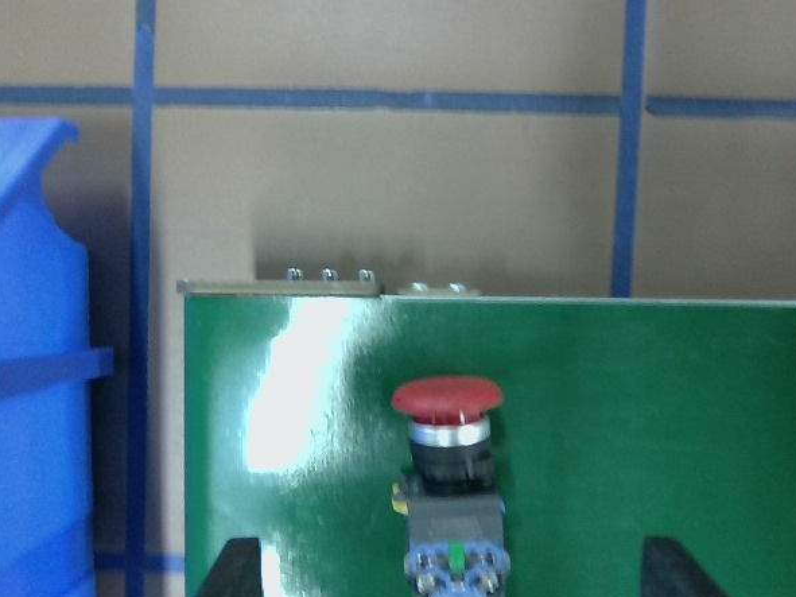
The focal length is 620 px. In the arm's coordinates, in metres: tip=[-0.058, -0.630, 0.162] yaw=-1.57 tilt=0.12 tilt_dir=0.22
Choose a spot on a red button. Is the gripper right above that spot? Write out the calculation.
Red button: pixel (449, 470)
Going straight down, the gripper lands at: (448, 477)
Offset right in the picture ≈ 0.000 m
Offset up in the picture ≈ 0.002 m
Picture right, in the arm's axes = (cos(yaw), sin(yaw)) = (cos(-1.57), sin(-1.57)) = (0.001, -1.000)
Picture up, in the arm's axes = (-sin(yaw), cos(yaw)) = (1.000, 0.001)
Move = offset right × picture right + offset up × picture up = 0.000 × (0.001, -1.000) + 0.002 × (1.000, 0.001) = (0.002, 0.000) m
New position = tip + move = (-0.058, -0.630) + (0.002, 0.000) = (-0.056, -0.630) m
Distance to move = √(0.002² + 0.000²) = 0.002 m
Lined up (within 0.02 m)? 0.002 < 0.02, so yes
